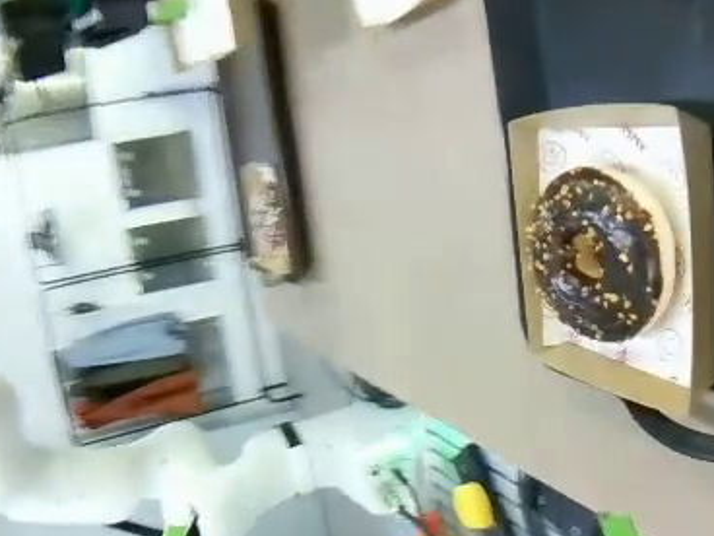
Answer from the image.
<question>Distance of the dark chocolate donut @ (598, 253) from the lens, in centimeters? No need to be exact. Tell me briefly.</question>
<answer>The distance from the camera to the dark chocolate donut @ (598, 253) is 34 cm.</answer>
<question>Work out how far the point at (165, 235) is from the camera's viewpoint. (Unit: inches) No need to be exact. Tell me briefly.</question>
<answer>From the lens, the point at (165, 235) is about 168 in away.</answer>
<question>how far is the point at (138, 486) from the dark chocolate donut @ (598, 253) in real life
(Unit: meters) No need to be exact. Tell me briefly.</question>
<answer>Going straight from the dark chocolate donut @ (598, 253) to the point at (138, 486) covers 0.80 m.</answer>
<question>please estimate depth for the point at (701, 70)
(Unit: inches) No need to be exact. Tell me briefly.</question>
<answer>Along the camera's viewing axis, the point at (701, 70) is 12 in out.</answer>
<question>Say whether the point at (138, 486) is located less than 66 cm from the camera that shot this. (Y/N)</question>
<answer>N.</answer>
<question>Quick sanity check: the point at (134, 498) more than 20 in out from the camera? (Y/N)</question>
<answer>Y.</answer>
